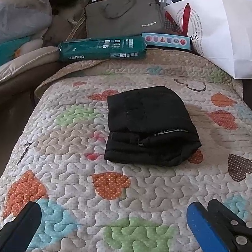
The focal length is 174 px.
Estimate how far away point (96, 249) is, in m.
0.197
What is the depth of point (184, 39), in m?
0.562
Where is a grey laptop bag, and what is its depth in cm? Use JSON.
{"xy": [123, 18], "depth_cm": 65.0}
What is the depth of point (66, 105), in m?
0.433
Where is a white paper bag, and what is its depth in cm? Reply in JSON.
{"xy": [228, 33], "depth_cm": 39.7}
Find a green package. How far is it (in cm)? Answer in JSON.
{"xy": [103, 48], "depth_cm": 54.9}
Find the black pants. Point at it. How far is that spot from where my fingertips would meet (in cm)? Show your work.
Where the fingertips would meet: at (113, 197), depth ≈ 13.1 cm
Black pants: at (150, 126), depth ≈ 29.1 cm
Forward = object depth - fingertip depth = 29.1 - 13.1 = 16.0 cm
Right of the fingertips ≈ 6.3 cm
Down from the fingertips ≈ -7.9 cm
Total distance = √(forward² + right² + down²) = √(16.0² + 6.3² + (-7.9)²) = 18.9 cm
